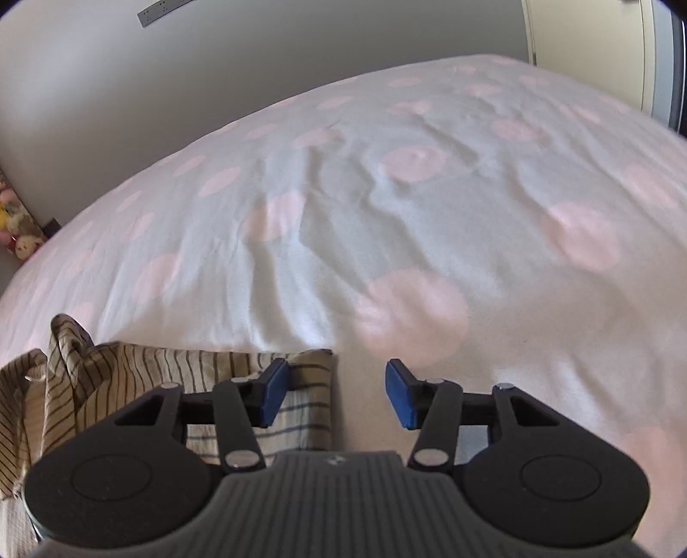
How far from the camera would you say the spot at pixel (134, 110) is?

around 45.8in

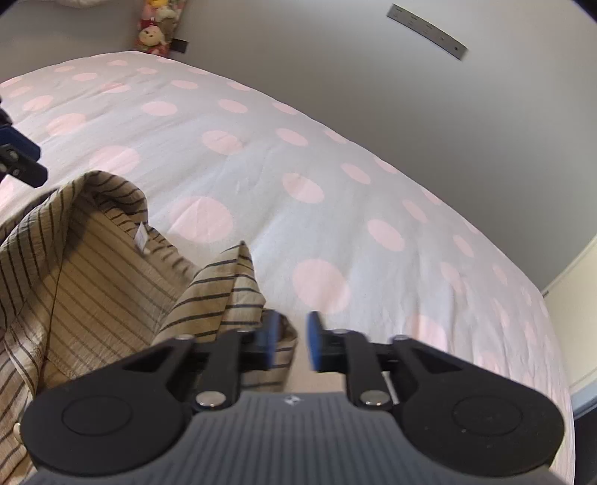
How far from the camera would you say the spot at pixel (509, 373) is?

around 11.8in

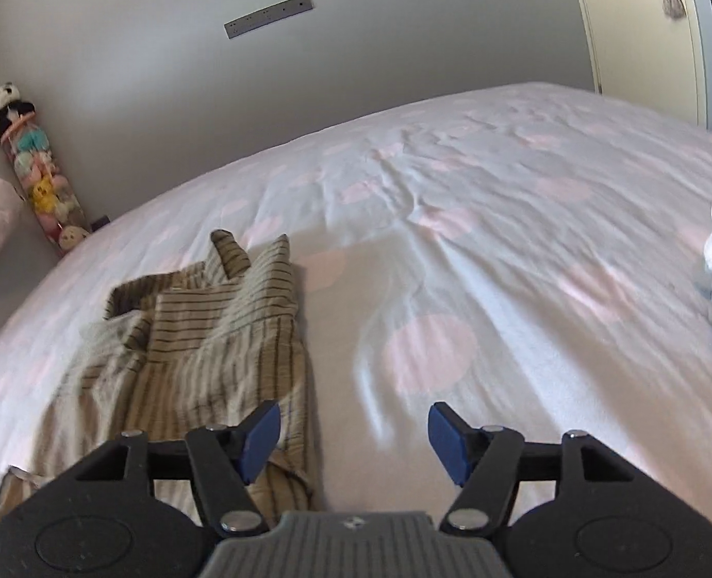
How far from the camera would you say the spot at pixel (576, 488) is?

around 2.3in

